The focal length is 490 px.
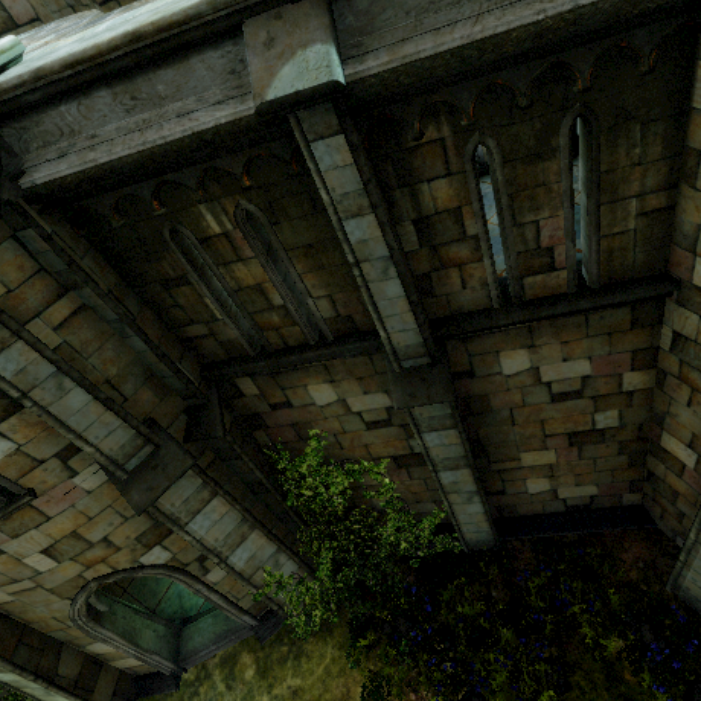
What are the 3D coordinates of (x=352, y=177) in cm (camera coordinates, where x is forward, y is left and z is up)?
(467, -3, 173)

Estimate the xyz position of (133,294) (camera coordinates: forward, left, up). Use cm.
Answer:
(662, 292, 78)

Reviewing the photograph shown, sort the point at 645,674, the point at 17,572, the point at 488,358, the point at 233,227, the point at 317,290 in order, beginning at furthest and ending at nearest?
the point at 645,674
the point at 17,572
the point at 488,358
the point at 317,290
the point at 233,227

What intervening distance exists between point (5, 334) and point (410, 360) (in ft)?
15.9

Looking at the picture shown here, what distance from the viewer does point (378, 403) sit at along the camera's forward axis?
817 centimetres

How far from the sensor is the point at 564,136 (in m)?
4.63

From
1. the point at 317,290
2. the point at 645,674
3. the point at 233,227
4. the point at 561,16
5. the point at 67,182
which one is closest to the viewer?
the point at 561,16

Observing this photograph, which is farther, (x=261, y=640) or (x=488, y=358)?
(x=261, y=640)

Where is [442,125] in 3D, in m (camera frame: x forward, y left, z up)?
(4.64, -0.93, 2.27)

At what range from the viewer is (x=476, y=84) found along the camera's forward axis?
4.26 meters

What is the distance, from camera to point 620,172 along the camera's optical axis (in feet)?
16.2

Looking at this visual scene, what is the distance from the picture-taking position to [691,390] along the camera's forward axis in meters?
6.76

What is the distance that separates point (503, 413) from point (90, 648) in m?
8.86

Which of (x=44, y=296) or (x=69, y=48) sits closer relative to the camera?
(x=69, y=48)

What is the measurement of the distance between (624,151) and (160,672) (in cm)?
1264

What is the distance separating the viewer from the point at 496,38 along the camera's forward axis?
3726 mm

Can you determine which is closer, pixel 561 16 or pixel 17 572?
pixel 561 16

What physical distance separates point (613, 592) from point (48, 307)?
402 inches

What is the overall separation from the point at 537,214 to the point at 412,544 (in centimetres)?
773

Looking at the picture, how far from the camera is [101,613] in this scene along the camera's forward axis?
31.1ft

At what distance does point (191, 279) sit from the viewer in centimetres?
645

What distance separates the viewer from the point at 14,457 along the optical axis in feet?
21.7

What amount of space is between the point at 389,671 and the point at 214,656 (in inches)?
160
